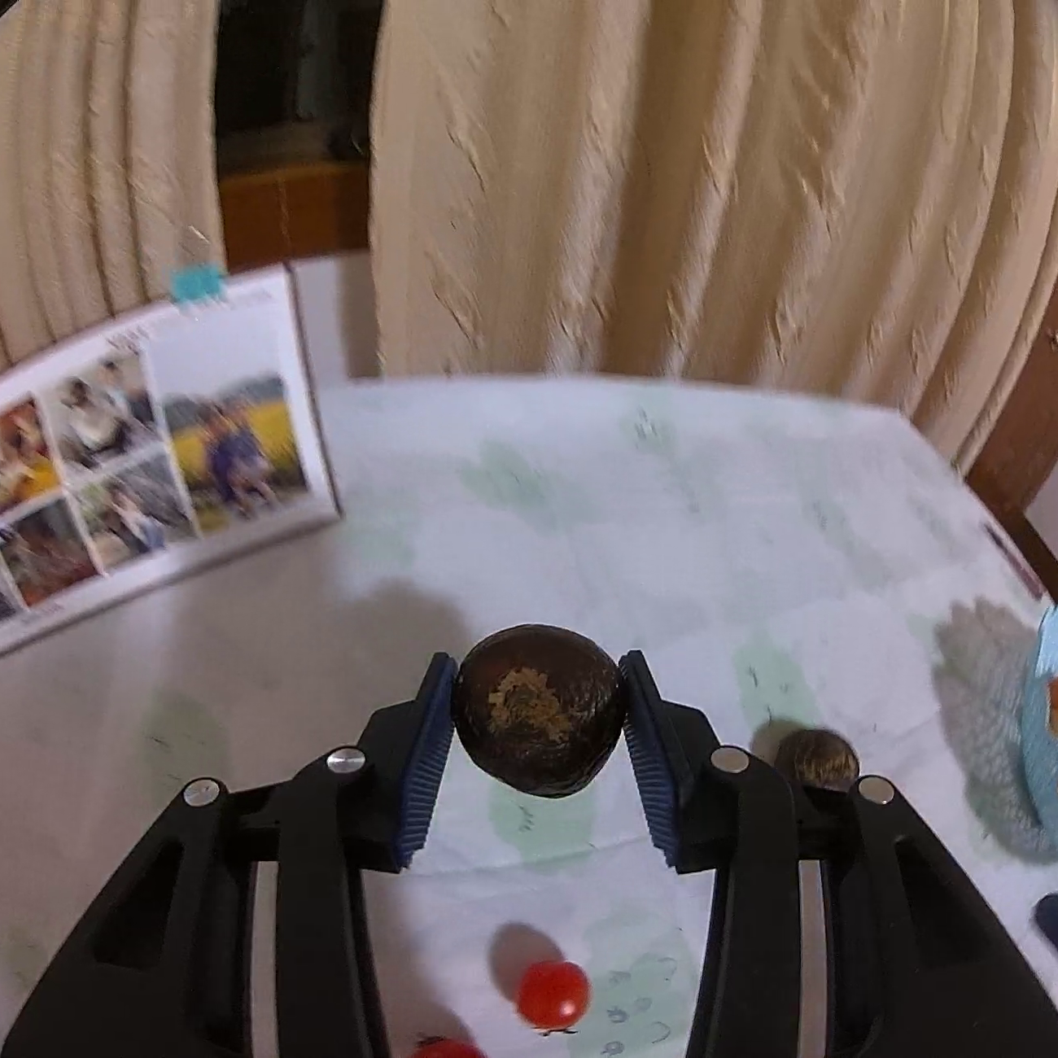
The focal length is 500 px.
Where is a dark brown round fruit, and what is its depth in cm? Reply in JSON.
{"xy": [535, 721], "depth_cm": 10.3}
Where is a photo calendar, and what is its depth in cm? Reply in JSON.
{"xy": [112, 465], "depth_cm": 18.3}
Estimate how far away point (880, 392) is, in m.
0.719
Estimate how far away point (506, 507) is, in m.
0.291
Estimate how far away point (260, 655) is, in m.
0.206
